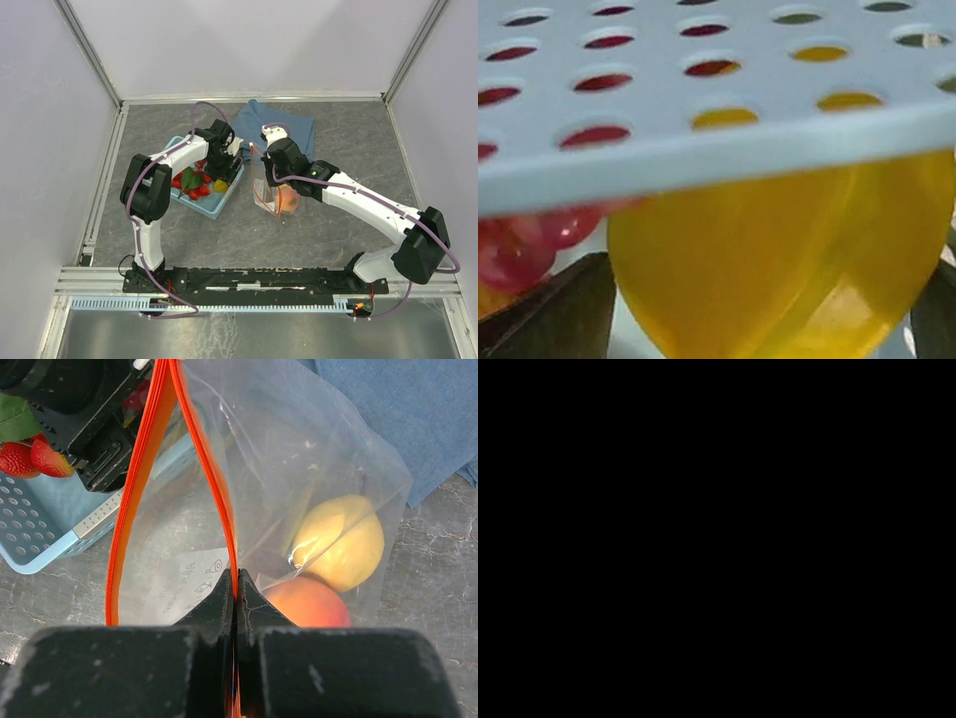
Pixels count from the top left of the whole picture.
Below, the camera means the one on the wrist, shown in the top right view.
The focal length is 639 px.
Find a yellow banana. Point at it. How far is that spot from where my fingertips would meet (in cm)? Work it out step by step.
Where the fingertips would meet: pixel (758, 259), depth ≈ 14.9 cm
Yellow banana: pixel (775, 260), depth ≈ 10.4 cm
Forward = object depth − fingertip depth = 10.4 − 14.9 = -4.5 cm
Right of the fingertips ≈ 0.4 cm
Down from the fingertips ≈ -0.6 cm
Straight-line distance = √(forward² + right² + down²) = √((-4.5)² + 0.4² + (-0.6)²) = 4.6 cm
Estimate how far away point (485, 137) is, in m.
0.073
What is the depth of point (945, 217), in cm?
11.3
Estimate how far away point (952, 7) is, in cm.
10.2
